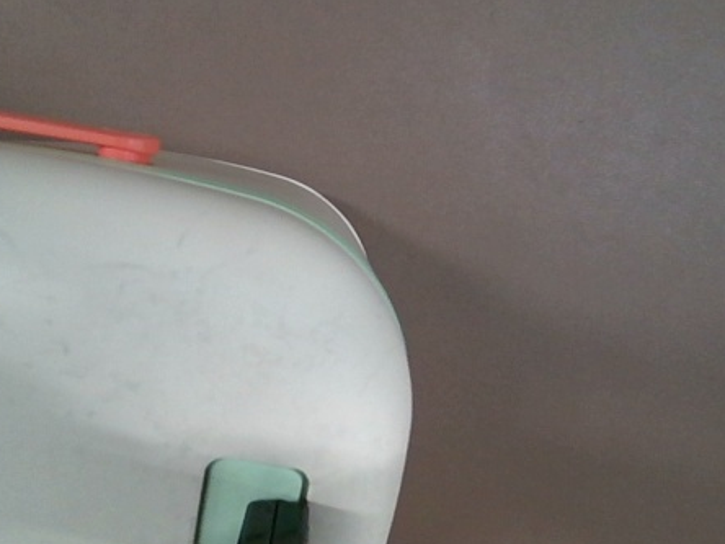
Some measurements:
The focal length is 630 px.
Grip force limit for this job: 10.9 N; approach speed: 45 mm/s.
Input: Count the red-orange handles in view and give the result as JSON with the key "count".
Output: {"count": 1}
Input: How far is the small pale green button at (232, 494) from the spot at (500, 255) (mm)?
Output: 214 mm.
Input: From where this photo was taken, how far away is the spot at (188, 445) (mm)?
Output: 146 mm.
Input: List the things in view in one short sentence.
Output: A whitish rounded case with a red-orange handle, a green patch and a dark part on it is seen against a plain brown surface.
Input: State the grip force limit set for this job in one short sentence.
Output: The grip force limit is 10.9 N.
Input: From the camera's viewpoint, is the small pale green button at (232, 494) closer in than the spot at (684, 281)? Return a boolean.
Output: True
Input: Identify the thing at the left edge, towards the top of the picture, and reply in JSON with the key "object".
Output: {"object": "red-orange plastic handle"}
